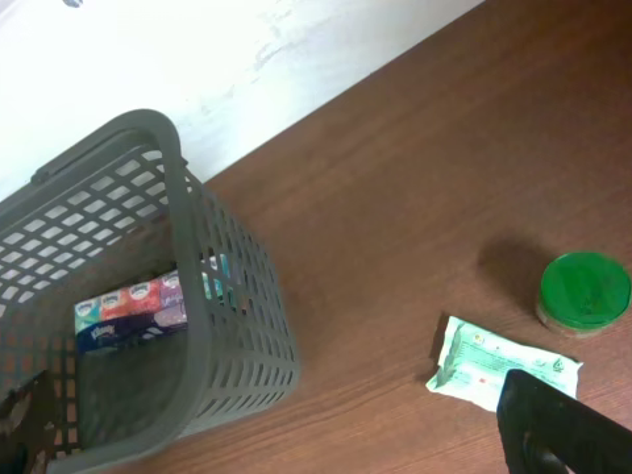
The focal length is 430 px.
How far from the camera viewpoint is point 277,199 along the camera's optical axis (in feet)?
2.115

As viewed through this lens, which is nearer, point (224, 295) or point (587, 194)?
point (224, 295)

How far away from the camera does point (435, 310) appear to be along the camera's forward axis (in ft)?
1.662

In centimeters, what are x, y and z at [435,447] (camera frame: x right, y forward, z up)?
(12.4, 45.9, -22.1)

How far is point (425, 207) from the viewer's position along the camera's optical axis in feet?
1.812

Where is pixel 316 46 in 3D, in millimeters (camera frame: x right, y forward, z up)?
(0, 578, 258)

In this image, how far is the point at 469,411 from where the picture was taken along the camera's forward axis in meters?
0.459

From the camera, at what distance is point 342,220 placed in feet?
1.937

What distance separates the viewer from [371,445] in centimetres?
48.1

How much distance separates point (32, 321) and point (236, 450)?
1.150ft

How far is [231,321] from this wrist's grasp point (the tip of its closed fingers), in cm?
26.5

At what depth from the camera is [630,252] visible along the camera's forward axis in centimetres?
45.5

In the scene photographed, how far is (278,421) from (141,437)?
0.277m

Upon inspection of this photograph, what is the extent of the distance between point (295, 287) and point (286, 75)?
0.297 meters

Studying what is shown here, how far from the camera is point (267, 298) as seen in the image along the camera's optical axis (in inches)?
19.24

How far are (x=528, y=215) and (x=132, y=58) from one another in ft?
1.627

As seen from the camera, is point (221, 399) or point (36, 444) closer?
point (36, 444)

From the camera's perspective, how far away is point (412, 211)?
1.828 feet

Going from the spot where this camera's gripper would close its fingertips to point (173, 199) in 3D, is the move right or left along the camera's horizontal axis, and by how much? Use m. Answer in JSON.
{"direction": "left", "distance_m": 0.107}

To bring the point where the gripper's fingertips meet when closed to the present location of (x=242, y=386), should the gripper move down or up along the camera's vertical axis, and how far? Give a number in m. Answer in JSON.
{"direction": "down", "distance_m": 0.092}

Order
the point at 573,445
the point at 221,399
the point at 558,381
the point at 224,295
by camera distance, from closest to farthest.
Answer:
the point at 573,445 < the point at 221,399 < the point at 224,295 < the point at 558,381

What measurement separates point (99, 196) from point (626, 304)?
51.7cm

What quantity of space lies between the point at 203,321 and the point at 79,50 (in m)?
0.369

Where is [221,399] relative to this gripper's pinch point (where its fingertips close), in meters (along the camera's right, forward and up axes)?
(-0.065, 0.229, -0.090)

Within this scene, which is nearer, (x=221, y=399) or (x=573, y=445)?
(x=573, y=445)

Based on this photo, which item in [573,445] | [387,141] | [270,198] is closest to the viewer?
[573,445]

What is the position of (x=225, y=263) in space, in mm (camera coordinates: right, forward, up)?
(-85, 394, -25)
